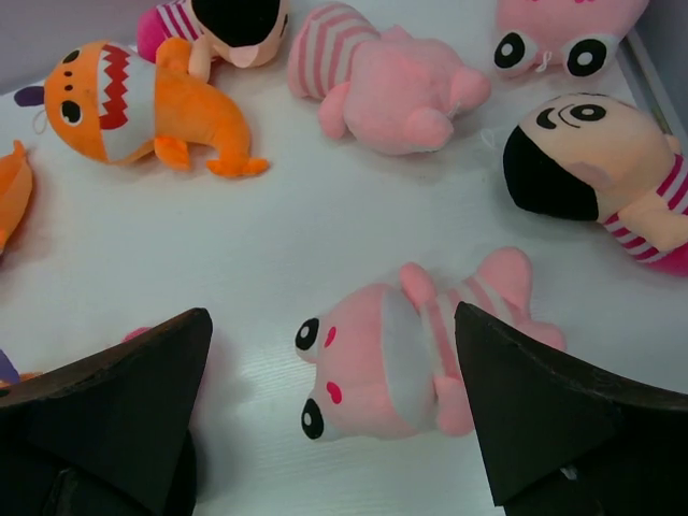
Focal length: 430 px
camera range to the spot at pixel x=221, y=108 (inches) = 17
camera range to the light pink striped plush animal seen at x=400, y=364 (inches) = 11
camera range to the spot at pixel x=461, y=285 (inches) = 13
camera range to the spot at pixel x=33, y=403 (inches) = 3
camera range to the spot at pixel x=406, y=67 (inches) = 13
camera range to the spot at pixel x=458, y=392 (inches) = 11
